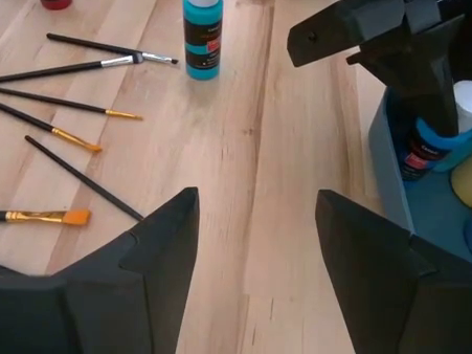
Check the distance from my fingertips to the teal white-capped bottle. 0.223 m
